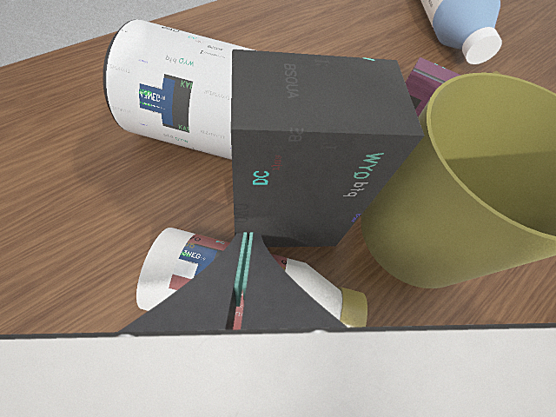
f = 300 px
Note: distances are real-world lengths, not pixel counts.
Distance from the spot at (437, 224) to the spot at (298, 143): 82 millimeters
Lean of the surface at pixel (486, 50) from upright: 0°
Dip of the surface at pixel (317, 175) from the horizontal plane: 90°
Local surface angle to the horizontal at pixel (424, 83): 90°
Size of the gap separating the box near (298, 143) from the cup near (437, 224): 16 millimeters
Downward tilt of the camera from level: 62°
